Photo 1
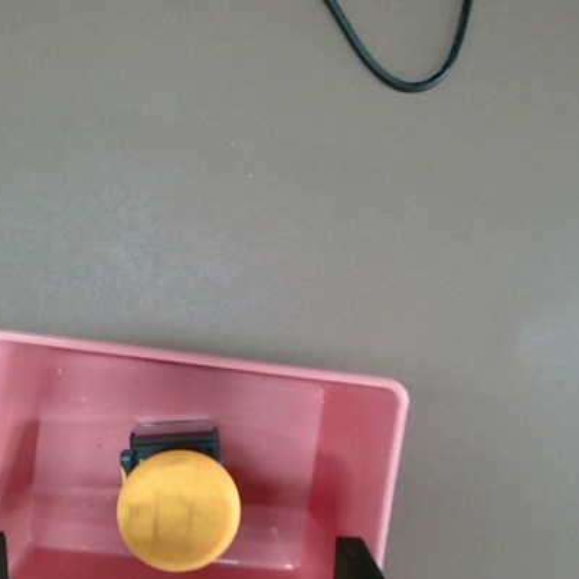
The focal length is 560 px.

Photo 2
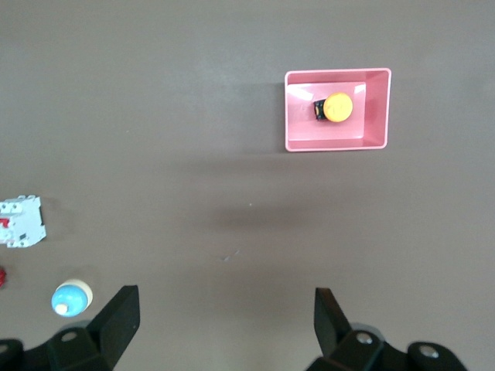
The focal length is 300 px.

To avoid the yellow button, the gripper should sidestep left.
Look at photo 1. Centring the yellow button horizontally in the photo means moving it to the right.
